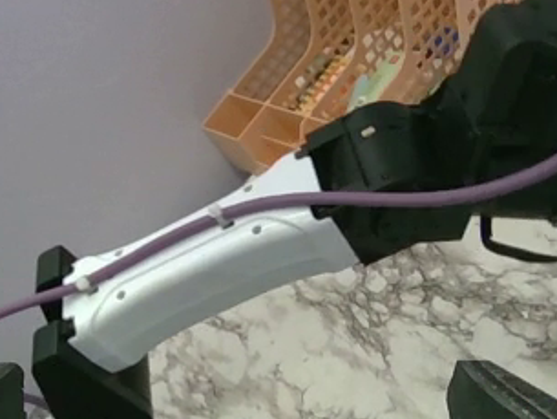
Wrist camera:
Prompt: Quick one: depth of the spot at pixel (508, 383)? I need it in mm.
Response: 123 millimetres

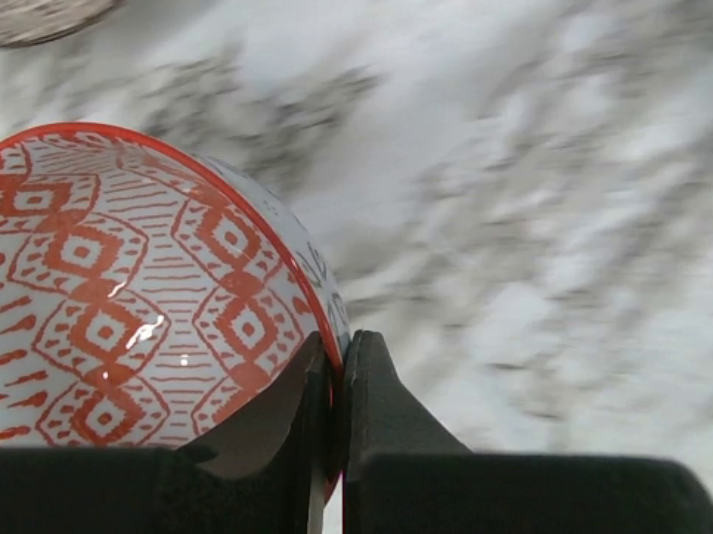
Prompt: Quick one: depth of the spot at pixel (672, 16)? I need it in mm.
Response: 235 millimetres

